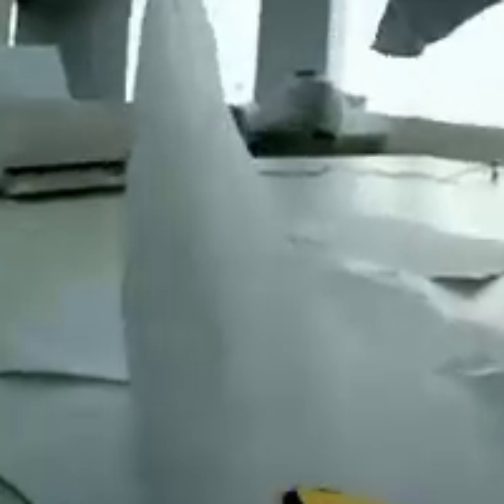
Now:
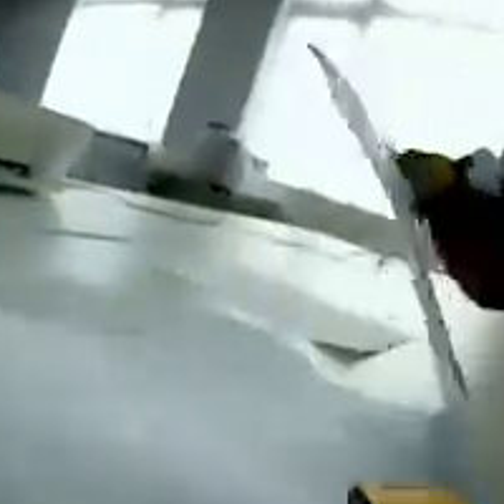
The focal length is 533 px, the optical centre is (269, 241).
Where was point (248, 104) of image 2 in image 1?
[329, 44]
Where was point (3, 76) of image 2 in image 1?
[78, 82]
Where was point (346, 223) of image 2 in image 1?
[452, 140]
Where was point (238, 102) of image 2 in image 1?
[319, 44]
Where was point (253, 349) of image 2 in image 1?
[373, 299]
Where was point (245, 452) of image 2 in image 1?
[371, 412]
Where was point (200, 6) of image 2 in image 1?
out of view
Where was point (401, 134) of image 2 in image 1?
[487, 41]
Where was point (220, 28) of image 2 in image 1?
out of view
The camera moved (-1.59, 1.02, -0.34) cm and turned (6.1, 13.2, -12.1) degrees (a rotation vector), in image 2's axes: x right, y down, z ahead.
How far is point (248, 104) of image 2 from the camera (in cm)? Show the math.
Same point in image 1: (329, 44)
Lens distortion: too large to triangulate
Estimated depth ≈ 323.8 cm
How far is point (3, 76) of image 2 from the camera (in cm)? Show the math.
Same point in image 1: (78, 82)
Lens distortion: too large to triangulate
Estimated depth ≈ 494.2 cm
